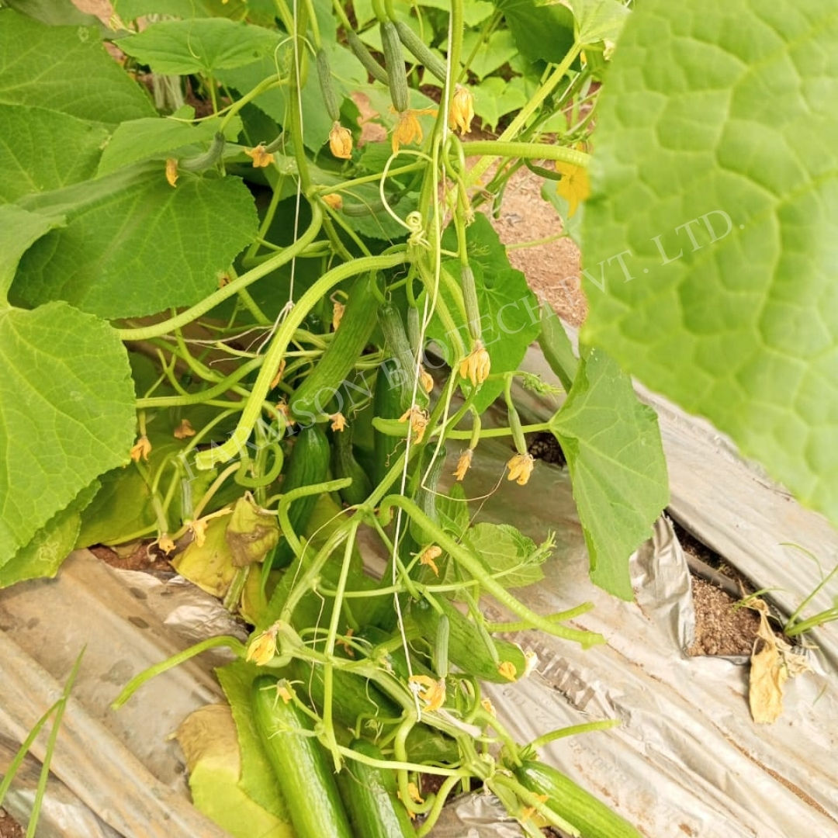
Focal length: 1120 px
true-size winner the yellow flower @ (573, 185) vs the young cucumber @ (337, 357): the young cucumber
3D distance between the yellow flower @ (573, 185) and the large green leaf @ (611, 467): 294 mm
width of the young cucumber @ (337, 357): 27 mm
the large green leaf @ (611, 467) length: 228 mm
